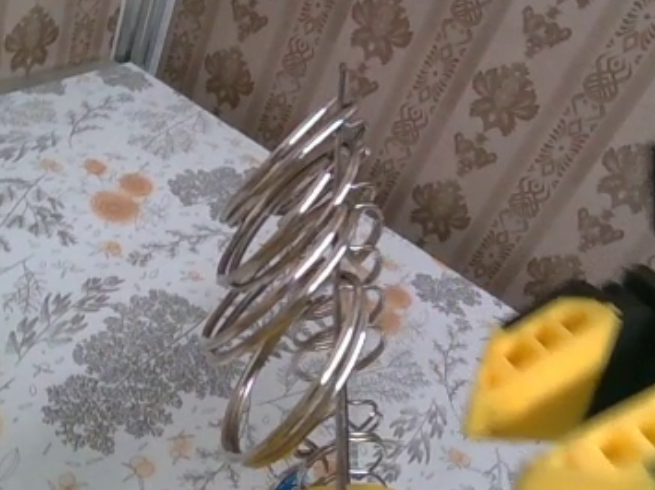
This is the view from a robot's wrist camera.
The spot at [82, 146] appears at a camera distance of 0.64 meters.
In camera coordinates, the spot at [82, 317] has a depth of 0.49 meters.
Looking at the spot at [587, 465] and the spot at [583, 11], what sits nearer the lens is the spot at [587, 465].
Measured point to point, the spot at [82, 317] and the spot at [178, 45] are 0.45 meters apart.
